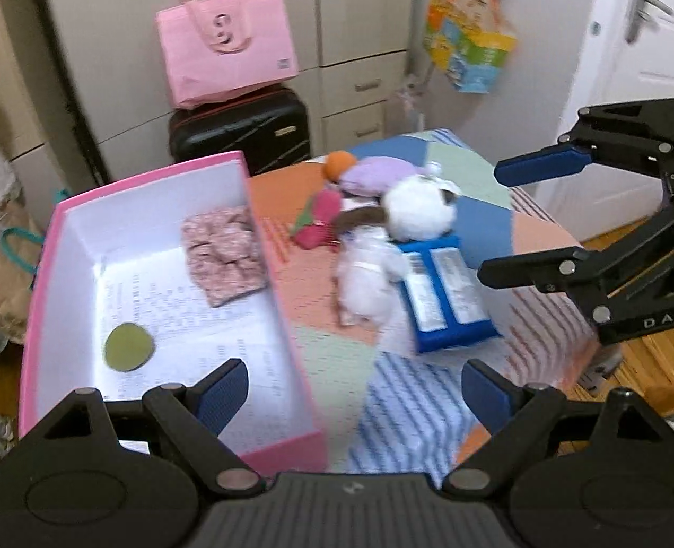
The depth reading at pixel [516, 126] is 93 cm.
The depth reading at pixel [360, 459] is 29 cm.
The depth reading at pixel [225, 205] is 40 cm.
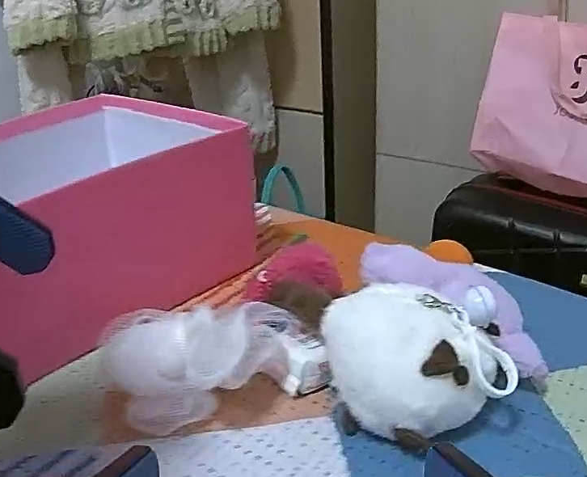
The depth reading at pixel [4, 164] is 47 cm.
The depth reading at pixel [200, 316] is 29 cm.
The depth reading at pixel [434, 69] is 104 cm.
